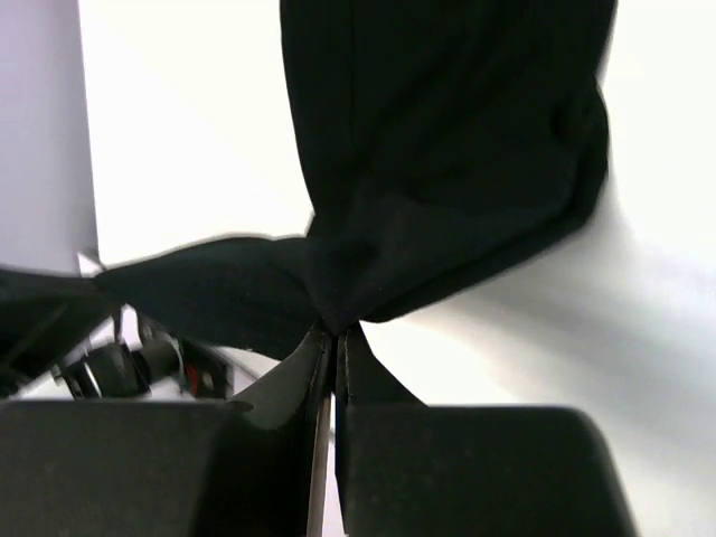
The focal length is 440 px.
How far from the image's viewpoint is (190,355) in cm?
62.0

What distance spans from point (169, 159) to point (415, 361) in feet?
1.298

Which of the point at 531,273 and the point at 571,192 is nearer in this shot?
the point at 571,192

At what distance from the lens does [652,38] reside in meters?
0.238

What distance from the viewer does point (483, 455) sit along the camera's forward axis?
0.031m

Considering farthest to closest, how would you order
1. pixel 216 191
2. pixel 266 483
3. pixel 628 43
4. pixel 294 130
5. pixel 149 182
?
1. pixel 149 182
2. pixel 216 191
3. pixel 294 130
4. pixel 628 43
5. pixel 266 483

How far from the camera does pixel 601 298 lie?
11.26 inches

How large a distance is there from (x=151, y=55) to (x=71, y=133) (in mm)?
270

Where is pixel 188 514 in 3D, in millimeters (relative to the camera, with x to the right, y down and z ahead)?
(-12, 16, 29)

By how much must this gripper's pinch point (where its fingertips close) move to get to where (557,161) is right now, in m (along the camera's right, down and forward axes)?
(0.130, -0.087, 0.121)

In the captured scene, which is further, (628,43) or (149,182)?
(149,182)

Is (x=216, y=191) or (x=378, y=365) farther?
(x=216, y=191)

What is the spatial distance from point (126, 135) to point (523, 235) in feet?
1.817

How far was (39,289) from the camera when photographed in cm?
26.0

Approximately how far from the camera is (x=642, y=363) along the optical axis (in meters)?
0.280

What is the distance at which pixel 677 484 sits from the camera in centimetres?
28.5

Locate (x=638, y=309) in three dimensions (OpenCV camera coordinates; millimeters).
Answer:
(177, 22, 275)

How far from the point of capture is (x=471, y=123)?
300 millimetres

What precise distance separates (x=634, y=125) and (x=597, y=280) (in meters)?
0.096

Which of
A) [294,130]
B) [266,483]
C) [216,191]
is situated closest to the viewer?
[266,483]

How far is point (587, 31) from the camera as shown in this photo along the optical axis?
25.0 cm

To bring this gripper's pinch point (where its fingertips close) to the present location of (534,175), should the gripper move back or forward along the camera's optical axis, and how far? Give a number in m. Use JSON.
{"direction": "forward", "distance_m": 0.129}

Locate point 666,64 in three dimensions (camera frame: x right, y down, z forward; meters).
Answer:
(0.169, -0.116, 0.238)

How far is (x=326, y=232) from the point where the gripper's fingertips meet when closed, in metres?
0.250

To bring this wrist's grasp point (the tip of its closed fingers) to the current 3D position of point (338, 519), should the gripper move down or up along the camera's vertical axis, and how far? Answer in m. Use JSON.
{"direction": "down", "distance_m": 0.026}

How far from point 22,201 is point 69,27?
270mm
